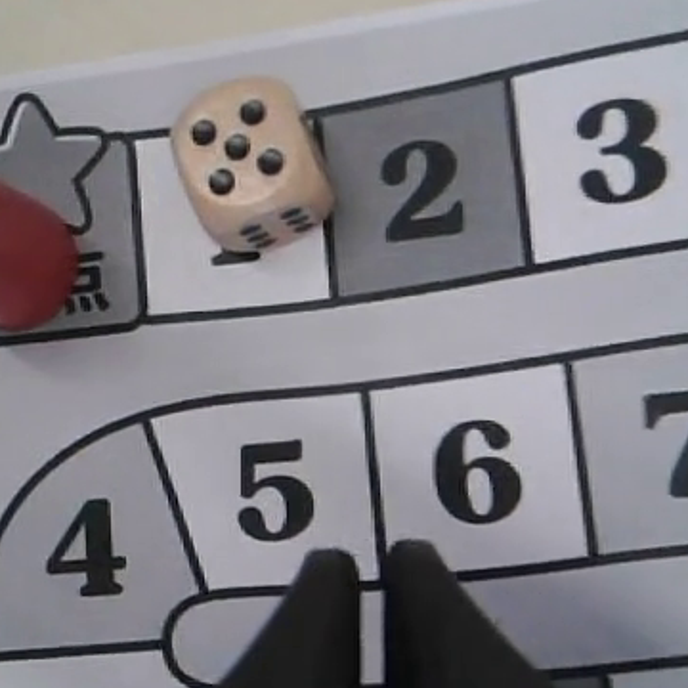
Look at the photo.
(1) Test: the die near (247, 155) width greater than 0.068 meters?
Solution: no
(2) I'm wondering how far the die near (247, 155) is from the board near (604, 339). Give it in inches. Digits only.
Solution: 3.5
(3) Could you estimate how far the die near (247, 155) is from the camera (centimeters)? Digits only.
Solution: 20.0
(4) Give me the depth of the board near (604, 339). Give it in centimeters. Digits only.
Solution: 21.3
